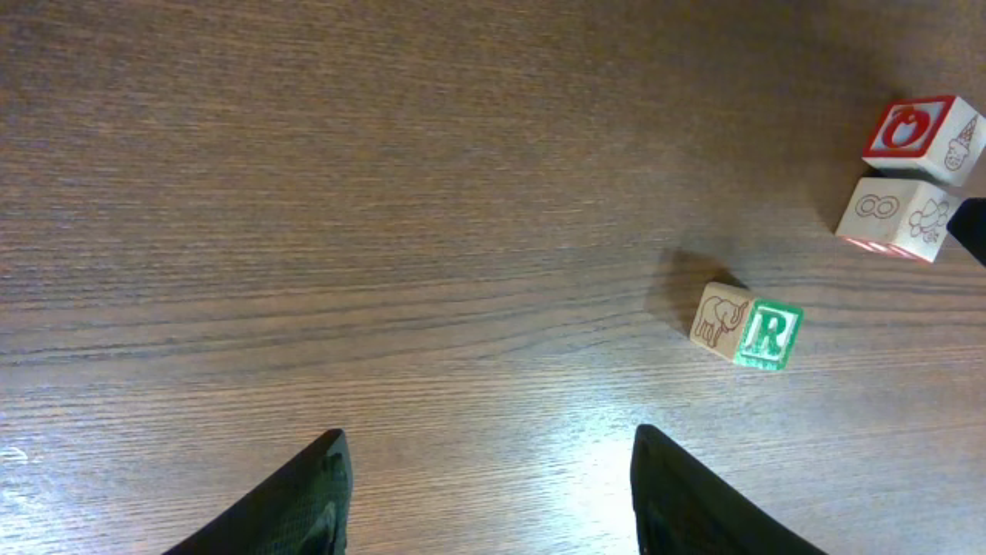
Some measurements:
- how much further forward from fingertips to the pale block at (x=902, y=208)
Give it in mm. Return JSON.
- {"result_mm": 146}
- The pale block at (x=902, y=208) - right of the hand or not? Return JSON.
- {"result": true}
